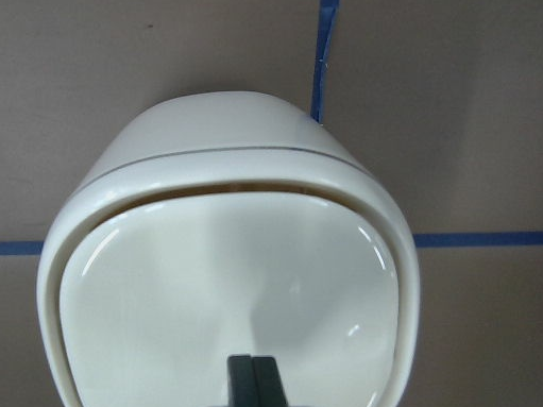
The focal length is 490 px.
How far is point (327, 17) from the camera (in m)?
0.251
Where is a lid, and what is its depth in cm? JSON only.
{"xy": [183, 283], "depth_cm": 15.5}
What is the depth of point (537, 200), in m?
0.294
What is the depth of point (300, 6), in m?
0.248
